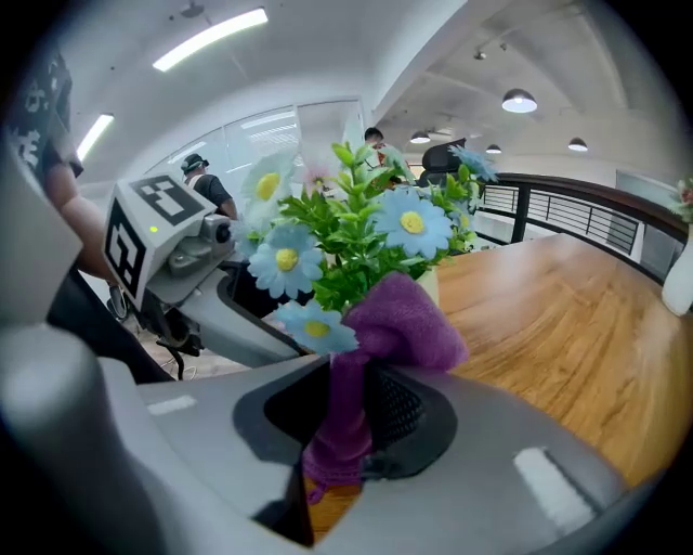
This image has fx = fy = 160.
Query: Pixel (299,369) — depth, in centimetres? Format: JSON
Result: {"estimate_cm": 7.7}
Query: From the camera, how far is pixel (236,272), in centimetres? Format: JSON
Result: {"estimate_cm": 13.9}
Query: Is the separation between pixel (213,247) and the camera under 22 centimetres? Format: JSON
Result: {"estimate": true}
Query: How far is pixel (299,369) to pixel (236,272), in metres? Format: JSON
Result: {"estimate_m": 0.114}
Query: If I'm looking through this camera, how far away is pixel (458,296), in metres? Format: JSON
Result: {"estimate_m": 0.215}
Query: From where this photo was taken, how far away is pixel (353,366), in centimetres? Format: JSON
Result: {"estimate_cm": 9.3}
